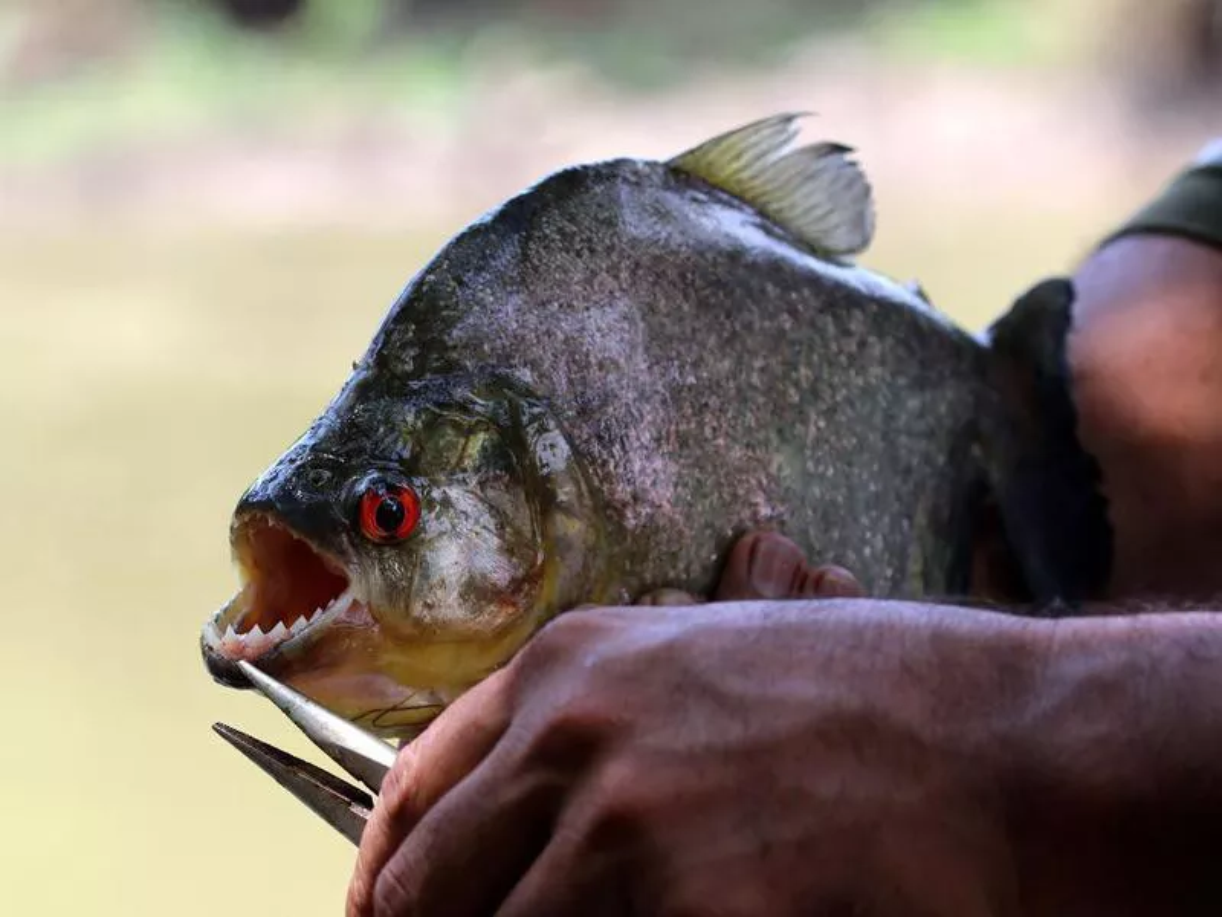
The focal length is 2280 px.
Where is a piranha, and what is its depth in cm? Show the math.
Pixel: (642, 427)
Edges: (232, 543), (1063, 317)
Apparent size = sqrt((1063 - 232)**2 + (543 - 317)**2) = 861 px
Real size ~ 22.0 cm
Distance from the camera = focal length * real size / apparent size = 2280 * 22.0 / 861 = 58.3 cm
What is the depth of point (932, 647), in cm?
47.2
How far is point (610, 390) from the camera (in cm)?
57.7
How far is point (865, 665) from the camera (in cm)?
46.7
